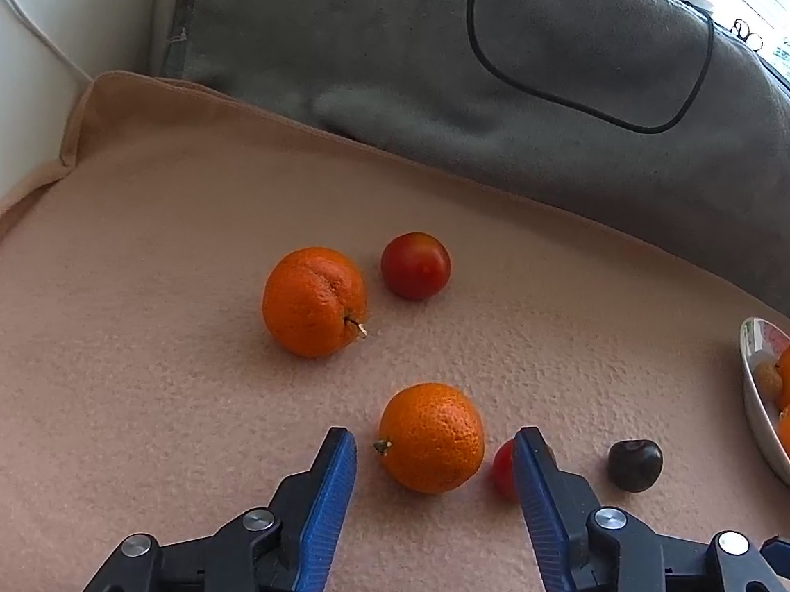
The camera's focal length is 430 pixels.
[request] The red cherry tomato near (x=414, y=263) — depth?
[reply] About 18.3 centimetres.
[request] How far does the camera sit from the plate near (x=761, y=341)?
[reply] About 27.2 centimetres.
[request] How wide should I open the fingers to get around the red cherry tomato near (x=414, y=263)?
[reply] About 3.1 centimetres.
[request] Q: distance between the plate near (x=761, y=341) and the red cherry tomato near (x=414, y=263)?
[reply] About 29.0 centimetres.
